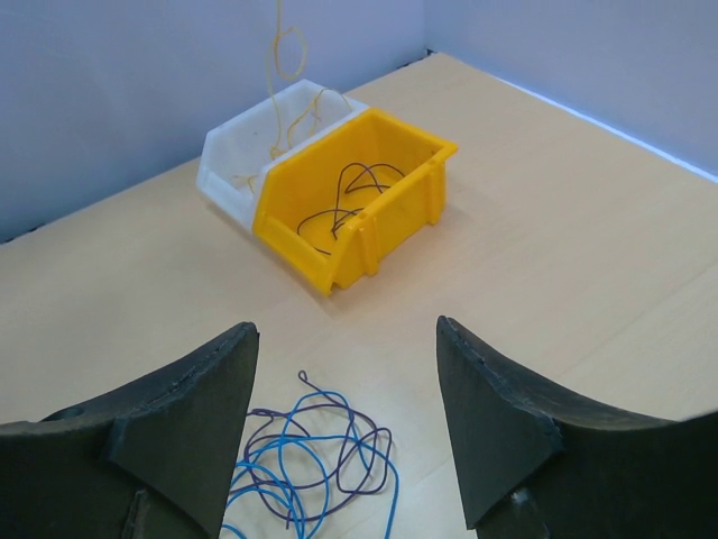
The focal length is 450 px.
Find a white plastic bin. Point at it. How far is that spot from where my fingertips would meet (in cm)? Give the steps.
Where the fingertips would meet: pixel (345, 330), depth ≈ 14.9 cm
White plastic bin: pixel (236, 152), depth ≈ 51.4 cm
Ahead = object depth − fingertip depth = 51.4 − 14.9 = 36.5 cm
Right of the fingertips ≈ -14.0 cm
Down from the fingertips ≈ -15.9 cm
Straight-line distance = √(ahead² + right² + down²) = √(36.5² + (-14.0)² + (-15.9)²) = 42.2 cm
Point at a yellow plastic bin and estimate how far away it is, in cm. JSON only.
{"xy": [338, 207], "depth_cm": 48.5}
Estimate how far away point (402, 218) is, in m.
0.418
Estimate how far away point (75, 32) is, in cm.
49.0
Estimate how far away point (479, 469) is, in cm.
9.6
